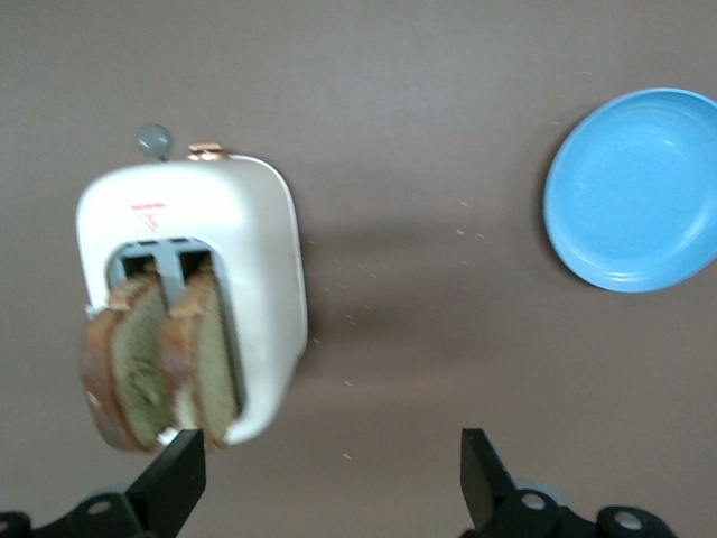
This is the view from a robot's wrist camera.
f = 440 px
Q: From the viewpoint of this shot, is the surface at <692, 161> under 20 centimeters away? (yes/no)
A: No
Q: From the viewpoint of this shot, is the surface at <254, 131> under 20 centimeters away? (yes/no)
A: No
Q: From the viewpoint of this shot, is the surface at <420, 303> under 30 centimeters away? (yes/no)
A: No
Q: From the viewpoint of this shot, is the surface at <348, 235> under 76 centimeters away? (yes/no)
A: Yes
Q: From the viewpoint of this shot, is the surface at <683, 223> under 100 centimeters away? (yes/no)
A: Yes
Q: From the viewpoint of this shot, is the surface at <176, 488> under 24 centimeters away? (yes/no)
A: Yes
